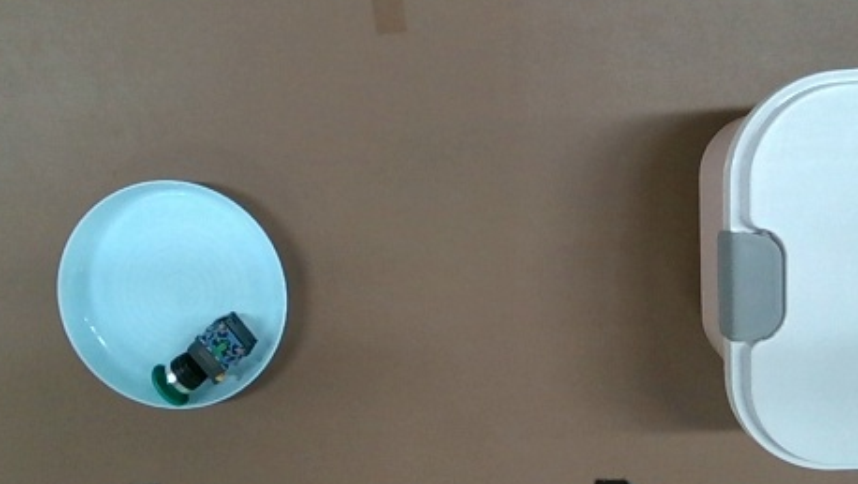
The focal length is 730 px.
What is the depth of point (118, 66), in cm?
56.8
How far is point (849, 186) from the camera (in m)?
0.407
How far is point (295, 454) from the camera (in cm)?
60.4
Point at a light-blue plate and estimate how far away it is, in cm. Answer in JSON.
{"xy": [167, 257], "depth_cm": 58.4}
